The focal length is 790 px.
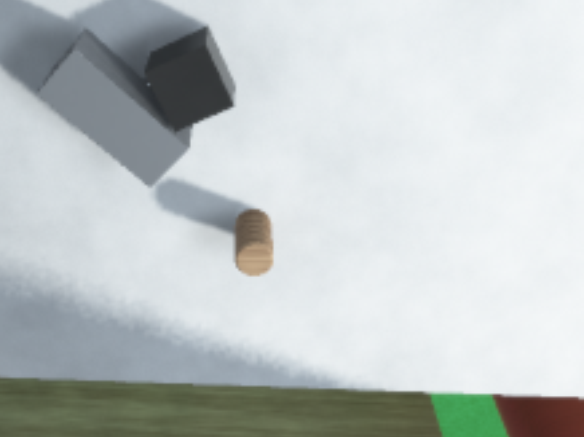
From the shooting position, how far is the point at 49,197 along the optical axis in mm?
444

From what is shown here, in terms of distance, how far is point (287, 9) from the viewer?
1.325 ft

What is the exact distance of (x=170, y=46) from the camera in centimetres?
40.1

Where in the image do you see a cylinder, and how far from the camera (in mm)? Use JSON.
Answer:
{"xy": [253, 242], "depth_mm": 419}

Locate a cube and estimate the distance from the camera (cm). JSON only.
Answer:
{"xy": [191, 79], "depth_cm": 38.4}

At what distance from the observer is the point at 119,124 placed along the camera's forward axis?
389mm

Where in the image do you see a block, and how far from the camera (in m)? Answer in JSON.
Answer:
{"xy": [113, 108], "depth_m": 0.385}

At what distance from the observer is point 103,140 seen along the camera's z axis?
1.288 ft
